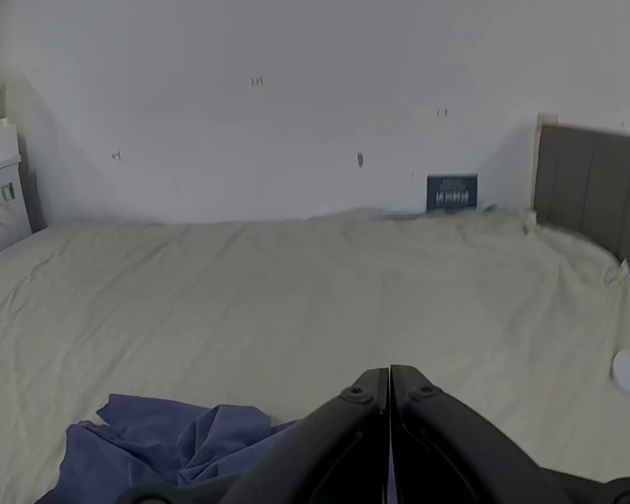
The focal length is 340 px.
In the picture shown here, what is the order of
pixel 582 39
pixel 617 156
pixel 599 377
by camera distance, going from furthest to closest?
pixel 582 39 > pixel 617 156 > pixel 599 377

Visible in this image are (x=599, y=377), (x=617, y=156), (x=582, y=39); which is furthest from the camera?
(x=582, y=39)

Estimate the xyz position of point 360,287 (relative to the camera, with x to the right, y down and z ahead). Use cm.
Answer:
(8.5, 6.7, 63.3)

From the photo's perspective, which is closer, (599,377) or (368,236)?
(599,377)

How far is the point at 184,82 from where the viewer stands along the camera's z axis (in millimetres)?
1069

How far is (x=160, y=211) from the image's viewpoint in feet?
4.17

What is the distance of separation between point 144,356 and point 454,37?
1.16 metres

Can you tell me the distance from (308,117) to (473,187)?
0.60 meters

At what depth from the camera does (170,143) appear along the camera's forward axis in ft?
3.81

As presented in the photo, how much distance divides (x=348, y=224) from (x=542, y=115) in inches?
28.32

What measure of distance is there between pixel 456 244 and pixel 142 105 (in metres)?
1.19

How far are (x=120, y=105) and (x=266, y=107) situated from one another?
0.62 meters

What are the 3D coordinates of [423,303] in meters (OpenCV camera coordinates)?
(0.181, 0.089, 0.554)

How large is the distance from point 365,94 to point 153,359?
0.93 meters

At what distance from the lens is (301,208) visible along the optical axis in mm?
1168

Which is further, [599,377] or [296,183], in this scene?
[296,183]

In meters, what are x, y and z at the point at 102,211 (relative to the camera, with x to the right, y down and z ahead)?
(-0.945, -0.152, 1.328)

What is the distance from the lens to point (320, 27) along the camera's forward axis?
92.9 cm

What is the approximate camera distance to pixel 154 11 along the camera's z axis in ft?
3.22

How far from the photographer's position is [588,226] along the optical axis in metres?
0.60

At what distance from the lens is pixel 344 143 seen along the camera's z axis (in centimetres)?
106.2

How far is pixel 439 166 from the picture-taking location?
1037 millimetres
